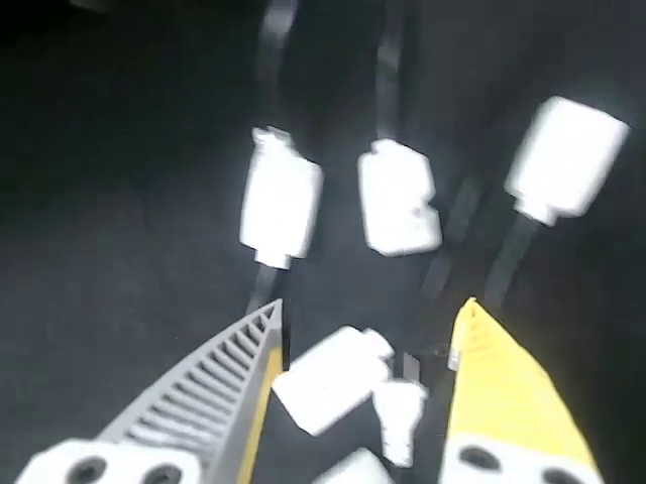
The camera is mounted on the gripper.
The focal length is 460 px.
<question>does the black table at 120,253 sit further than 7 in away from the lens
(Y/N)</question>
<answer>Y.</answer>
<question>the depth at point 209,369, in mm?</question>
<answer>98 mm.</answer>
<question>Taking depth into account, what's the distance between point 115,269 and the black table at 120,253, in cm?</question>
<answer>0.9 cm.</answer>
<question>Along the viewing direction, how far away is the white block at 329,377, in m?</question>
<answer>0.214 m.</answer>
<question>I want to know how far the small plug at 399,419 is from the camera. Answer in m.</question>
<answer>0.220 m.</answer>
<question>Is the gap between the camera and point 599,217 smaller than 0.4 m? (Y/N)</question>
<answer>Y.</answer>
